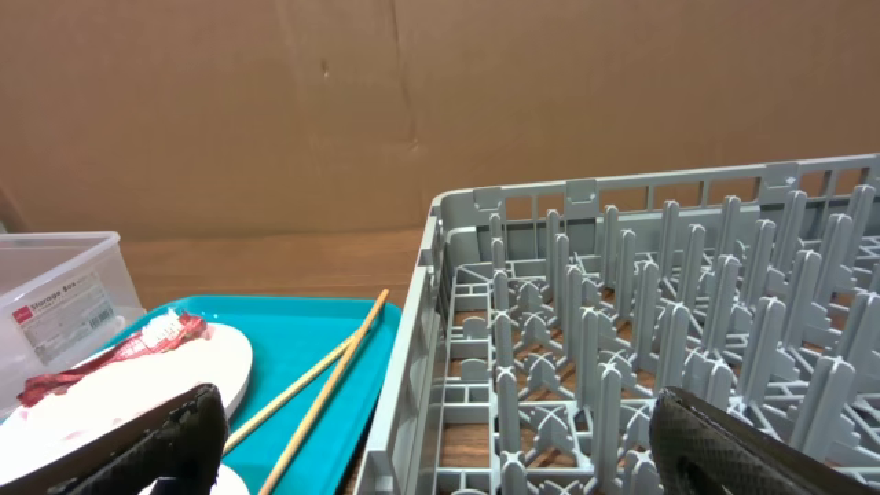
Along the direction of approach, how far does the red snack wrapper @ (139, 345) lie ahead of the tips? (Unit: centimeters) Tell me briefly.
About 25.8 cm, forward only.
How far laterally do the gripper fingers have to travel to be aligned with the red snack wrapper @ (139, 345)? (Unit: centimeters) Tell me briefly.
Looks like 27.4 cm left.
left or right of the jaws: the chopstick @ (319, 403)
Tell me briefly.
Pretty sure it's left.
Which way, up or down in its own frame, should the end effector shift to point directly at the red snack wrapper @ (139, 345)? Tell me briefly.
Move the gripper down.
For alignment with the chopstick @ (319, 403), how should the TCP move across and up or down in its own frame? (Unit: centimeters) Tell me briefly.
You'd move 9.0 cm left and 17.9 cm down.
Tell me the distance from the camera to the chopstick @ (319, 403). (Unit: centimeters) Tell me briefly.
Depth: 33.9 cm.
